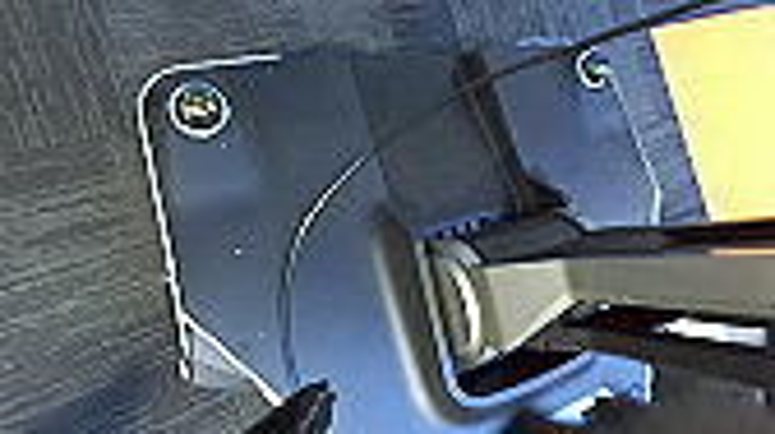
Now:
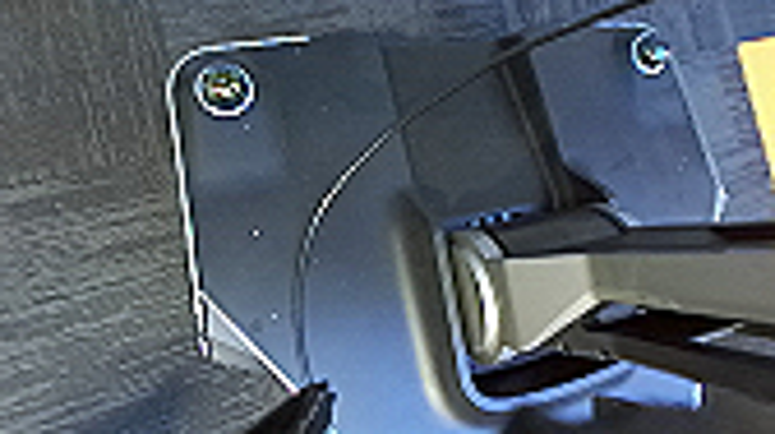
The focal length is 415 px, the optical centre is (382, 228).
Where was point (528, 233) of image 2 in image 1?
[500, 239]
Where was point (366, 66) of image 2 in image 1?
[338, 84]
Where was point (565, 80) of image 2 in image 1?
[521, 95]
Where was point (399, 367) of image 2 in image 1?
[386, 375]
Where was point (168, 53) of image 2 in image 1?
[122, 67]
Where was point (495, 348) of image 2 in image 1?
[478, 349]
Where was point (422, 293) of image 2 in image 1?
[405, 302]
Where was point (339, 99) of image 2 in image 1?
[313, 116]
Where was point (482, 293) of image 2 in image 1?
[463, 298]
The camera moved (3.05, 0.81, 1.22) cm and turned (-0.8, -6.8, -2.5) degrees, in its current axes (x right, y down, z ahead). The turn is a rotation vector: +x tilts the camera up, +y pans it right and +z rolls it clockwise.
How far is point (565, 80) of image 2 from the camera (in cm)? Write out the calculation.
Same point in image 1: (521, 95)
Lens distortion: small
Without the rotation = (521, 95) rotated by (0.8, 6.8, 2.5) degrees = (585, 89)
Parallax in x = 585 - 565 = 20 px
Pixels from centre = 585 - 382 = 203 px
Depth = (focal length * move right - pixels from centre * move ahead) / parallax = (415 * 3.05 - 203 * 1.22) / 20 = (1265.75 - 247.66) / 20 = 1018.09 / 20 = 50.9 cm
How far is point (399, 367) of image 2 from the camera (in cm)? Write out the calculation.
Same point in image 1: (386, 375)
Lens distortion: small
Without the rotation = (386, 375) rotated by (0.8, 6.8, 2.5) degrees = (429, 371)
Parallax in x = 429 - 399 = 30 px
Pixels from centre = 429 - 382 = 47 px
Depth = (focal length * move right - pixels from centre * move ahead) / parallax = (415 * 3.05 - 47 * 1.22) / 30 = (1265.75 - 57.34) / 30 = 1208.41 / 30 = 40.3 cm
